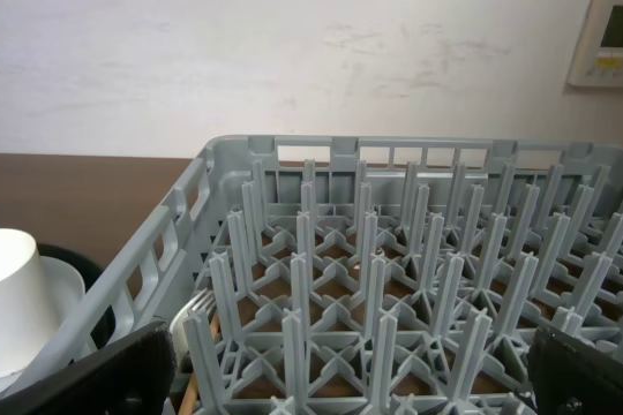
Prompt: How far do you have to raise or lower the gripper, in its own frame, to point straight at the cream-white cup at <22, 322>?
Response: down 10.6cm

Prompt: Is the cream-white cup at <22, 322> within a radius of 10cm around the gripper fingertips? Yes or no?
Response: no

